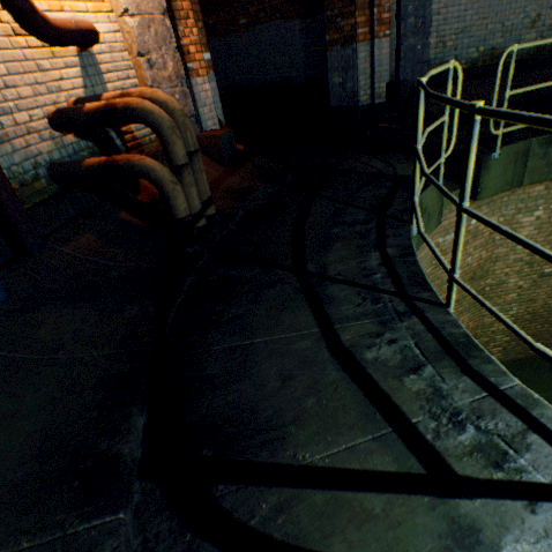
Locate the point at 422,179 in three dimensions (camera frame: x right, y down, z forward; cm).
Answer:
(157, -101, 398)

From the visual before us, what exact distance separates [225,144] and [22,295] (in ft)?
11.8

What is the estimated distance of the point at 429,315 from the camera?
2.41 metres

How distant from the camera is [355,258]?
326cm

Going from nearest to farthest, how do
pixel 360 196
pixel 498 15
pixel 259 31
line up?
1. pixel 360 196
2. pixel 498 15
3. pixel 259 31

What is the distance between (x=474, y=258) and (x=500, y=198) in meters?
1.08

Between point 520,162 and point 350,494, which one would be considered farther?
point 520,162

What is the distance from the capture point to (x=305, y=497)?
1.50m

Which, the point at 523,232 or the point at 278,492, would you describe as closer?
the point at 278,492

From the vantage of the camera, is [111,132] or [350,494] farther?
[111,132]

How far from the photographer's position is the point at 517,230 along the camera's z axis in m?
6.62

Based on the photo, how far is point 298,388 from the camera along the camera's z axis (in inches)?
80.4

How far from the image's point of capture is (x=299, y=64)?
32.5 ft

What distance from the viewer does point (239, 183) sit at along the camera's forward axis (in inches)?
211

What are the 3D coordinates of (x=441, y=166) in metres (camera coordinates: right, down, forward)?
(2.06, -1.32, 4.60)

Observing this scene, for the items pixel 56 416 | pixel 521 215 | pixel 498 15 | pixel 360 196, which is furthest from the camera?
pixel 498 15

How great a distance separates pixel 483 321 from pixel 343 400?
7.02 meters

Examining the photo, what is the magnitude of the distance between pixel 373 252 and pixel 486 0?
763 centimetres

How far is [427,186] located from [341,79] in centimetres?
482

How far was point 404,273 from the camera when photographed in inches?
115

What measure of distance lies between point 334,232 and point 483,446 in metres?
2.55

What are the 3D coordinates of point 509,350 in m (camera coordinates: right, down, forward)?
(5.41, 1.73, 8.08)

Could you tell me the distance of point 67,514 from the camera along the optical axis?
4.92 ft
